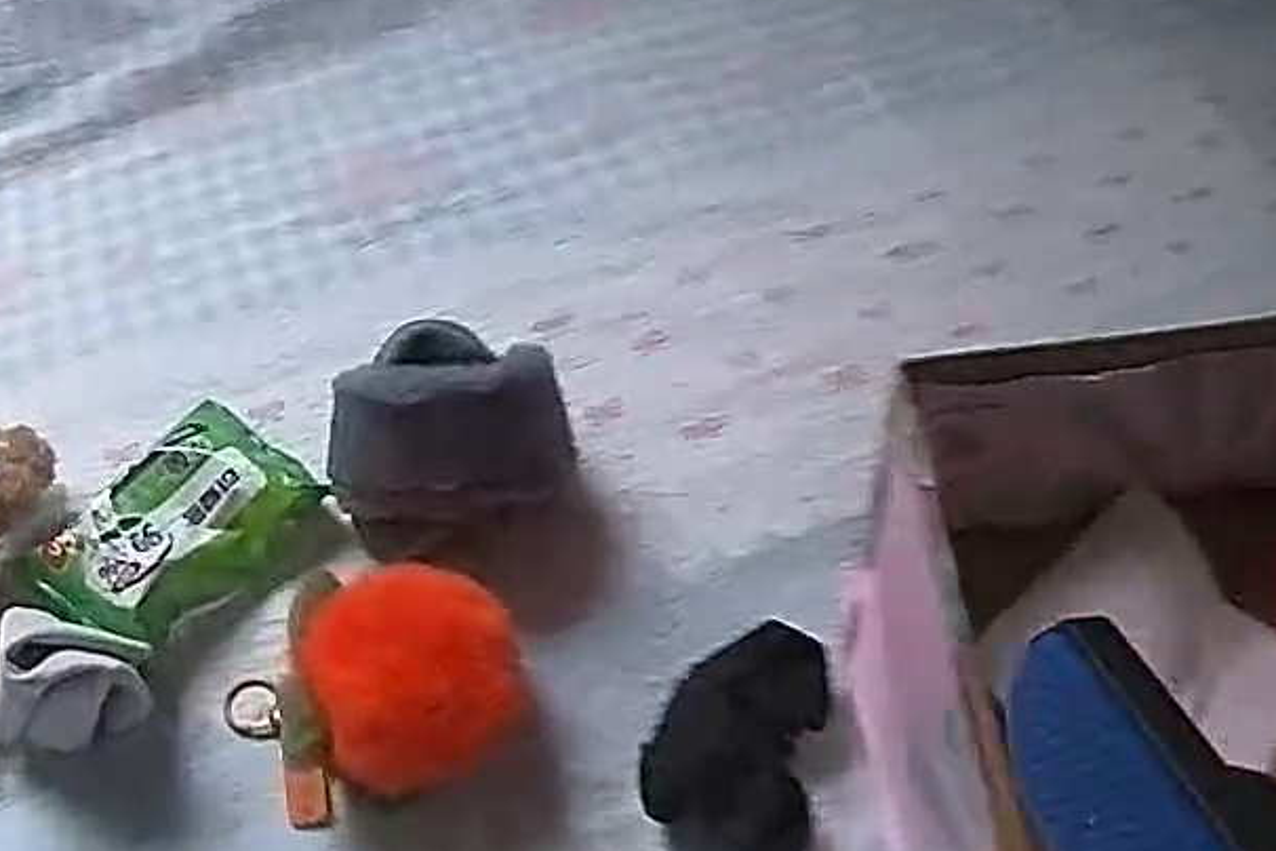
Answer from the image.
**Question:** Is the pale grey sock @ column 66, row 698's pixel x-coordinate greater than half the image width?
**Answer:** no

**Question:** Switching this landscape shot to portrait by rotating it 90 degrees to the left, is the green wipes packet @ column 169, row 521 below or above the orange pompom keychain?
**Answer:** below

**Question:** Which direction, right or left in the image, do you nudge the orange pompom keychain to move it farther from the pale grey sock @ column 66, row 698?
**Answer:** right

